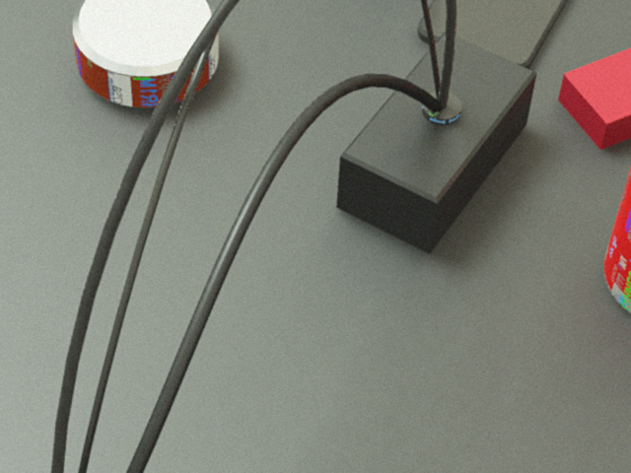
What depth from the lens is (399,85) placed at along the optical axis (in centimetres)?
84.9

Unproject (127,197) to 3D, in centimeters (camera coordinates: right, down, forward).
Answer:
(-7.4, -1.5, 64.3)

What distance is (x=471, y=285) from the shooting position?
89.0cm

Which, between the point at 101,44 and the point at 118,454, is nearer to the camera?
the point at 118,454

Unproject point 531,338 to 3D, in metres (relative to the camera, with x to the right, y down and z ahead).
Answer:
(0.115, 0.054, 0.870)

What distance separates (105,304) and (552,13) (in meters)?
0.34

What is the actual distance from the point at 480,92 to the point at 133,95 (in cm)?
20.0

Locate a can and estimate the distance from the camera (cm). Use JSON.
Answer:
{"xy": [138, 46], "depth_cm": 94.6}

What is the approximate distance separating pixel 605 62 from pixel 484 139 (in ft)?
0.39

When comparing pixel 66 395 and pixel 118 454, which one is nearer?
pixel 66 395

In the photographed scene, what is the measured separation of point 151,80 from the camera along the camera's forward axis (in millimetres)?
940

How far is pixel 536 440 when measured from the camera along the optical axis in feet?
2.72

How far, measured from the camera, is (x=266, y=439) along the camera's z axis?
825mm

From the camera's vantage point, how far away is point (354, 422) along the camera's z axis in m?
0.83

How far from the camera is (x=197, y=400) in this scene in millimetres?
838

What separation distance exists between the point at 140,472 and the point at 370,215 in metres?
0.25

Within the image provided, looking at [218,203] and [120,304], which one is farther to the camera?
[218,203]

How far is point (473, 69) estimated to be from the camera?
0.93m
